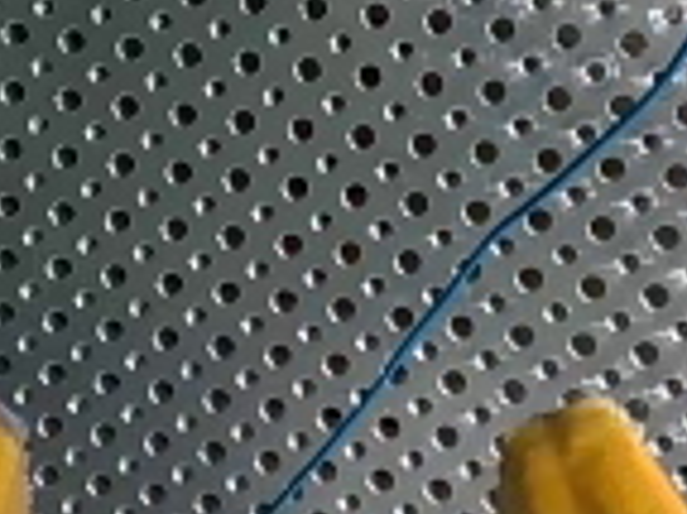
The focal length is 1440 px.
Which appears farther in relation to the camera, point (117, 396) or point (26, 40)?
point (117, 396)

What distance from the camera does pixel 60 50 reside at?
477 mm

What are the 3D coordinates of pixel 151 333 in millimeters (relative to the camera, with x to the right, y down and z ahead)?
(-67, 27, 501)

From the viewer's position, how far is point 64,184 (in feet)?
1.607

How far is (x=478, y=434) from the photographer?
49.6cm

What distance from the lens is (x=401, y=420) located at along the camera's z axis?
0.499 metres

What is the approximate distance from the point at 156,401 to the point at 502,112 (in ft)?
0.520

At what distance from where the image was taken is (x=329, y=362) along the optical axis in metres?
0.498

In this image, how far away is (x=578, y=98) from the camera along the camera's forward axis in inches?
18.15

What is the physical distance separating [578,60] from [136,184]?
0.496ft

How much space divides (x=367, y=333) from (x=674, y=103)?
0.411 feet

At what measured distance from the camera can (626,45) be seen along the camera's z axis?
0.458m

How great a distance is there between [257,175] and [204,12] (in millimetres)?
57

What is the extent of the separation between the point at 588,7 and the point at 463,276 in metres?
0.095

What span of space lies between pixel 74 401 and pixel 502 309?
0.155 m

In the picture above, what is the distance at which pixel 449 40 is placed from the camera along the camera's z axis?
1.512 feet

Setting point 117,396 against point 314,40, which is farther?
point 117,396

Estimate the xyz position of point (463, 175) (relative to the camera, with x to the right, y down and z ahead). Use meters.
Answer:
(0.039, -0.027, 0.472)

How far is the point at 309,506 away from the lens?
0.512 meters

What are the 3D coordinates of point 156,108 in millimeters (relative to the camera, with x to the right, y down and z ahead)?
(-62, -50, 478)
